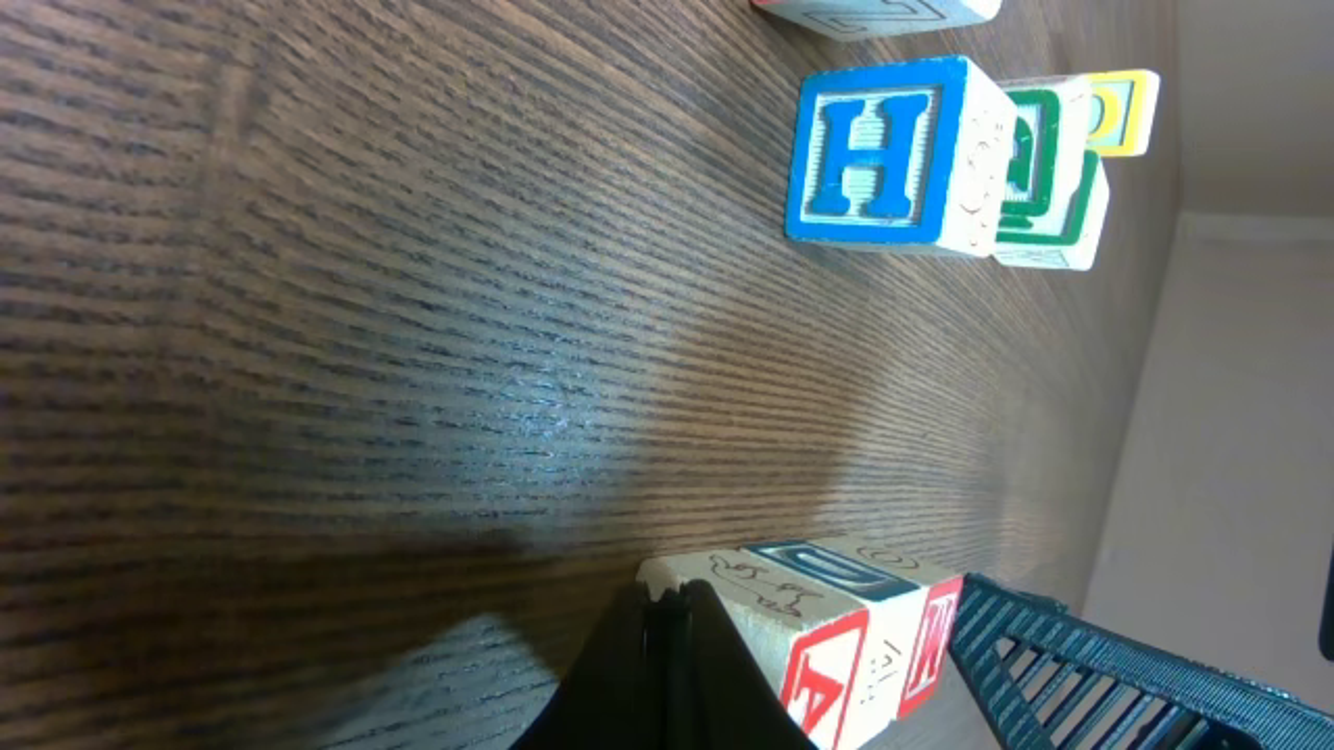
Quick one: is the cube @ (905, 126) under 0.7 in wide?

no

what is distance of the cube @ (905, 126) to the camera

11.1 cm

